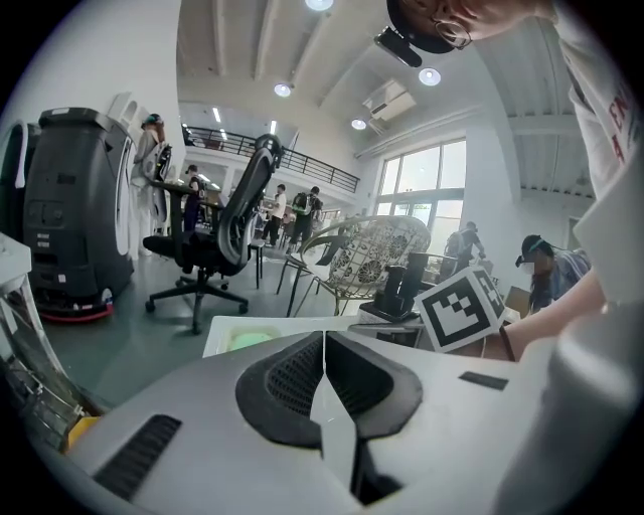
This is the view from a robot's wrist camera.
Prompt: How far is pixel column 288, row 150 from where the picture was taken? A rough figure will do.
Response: Pixel column 288, row 150 sits 4.8 m from the camera.

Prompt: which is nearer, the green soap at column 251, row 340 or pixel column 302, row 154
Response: Depth-wise, of the green soap at column 251, row 340 and pixel column 302, row 154, the nearer is the green soap at column 251, row 340.

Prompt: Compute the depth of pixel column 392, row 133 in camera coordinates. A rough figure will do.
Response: Pixel column 392, row 133 is at a depth of 4.1 m.

